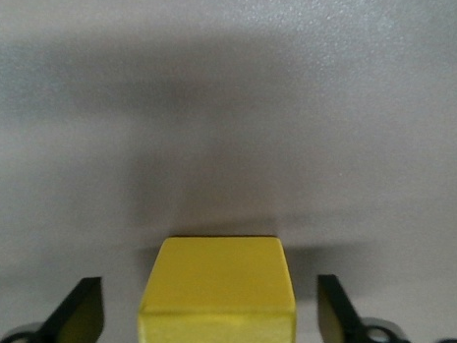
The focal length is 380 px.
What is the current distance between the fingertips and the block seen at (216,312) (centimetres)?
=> 4.8 cm
